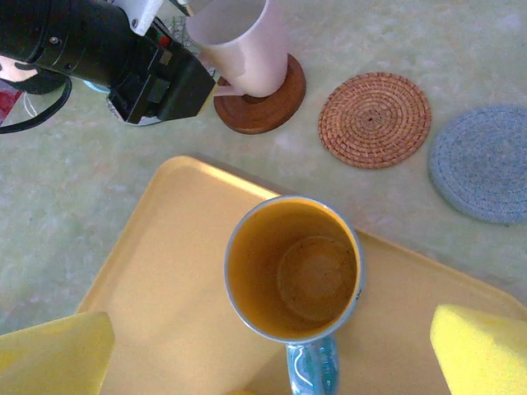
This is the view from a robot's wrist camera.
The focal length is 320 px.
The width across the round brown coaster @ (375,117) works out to 11 cm.
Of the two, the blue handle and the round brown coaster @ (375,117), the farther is the round brown coaster.
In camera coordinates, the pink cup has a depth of 26 cm.
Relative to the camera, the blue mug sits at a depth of 29 cm.
